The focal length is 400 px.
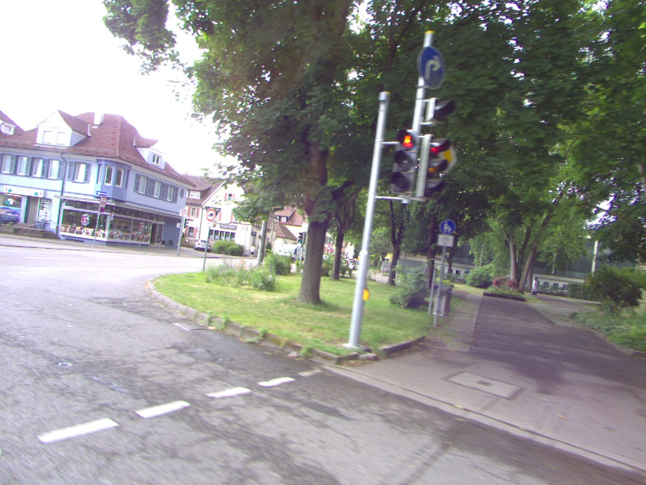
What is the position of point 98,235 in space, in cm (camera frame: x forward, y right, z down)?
(3481, -1884, -51)

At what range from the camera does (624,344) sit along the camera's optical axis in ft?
34.4

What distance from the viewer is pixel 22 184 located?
3682 centimetres

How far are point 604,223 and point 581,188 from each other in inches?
101

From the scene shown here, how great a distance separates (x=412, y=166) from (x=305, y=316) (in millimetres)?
4629

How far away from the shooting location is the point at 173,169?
147ft

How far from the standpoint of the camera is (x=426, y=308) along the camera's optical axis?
1512cm

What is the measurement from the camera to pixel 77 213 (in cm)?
3791

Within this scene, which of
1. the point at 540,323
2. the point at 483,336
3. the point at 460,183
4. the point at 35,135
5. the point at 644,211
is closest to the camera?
the point at 483,336

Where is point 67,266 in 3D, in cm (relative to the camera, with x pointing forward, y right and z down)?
(1527, -940, 88)

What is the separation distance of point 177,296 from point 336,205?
4.41 m

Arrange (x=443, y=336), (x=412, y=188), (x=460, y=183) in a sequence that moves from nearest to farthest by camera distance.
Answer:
(x=412, y=188)
(x=443, y=336)
(x=460, y=183)

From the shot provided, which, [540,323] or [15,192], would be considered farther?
[15,192]

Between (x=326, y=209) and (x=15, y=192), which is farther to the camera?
(x=15, y=192)

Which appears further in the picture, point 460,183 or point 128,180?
point 128,180

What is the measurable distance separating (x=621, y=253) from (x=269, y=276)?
21.1 m

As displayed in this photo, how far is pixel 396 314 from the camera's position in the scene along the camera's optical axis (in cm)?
1196

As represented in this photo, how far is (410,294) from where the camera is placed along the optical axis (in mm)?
13857

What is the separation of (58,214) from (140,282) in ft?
92.7

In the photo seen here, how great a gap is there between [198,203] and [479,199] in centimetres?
4505

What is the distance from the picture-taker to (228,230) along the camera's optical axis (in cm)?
5643

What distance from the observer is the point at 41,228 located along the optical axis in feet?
118

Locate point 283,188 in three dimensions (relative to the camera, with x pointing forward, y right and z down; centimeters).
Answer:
(972, -93, -123)
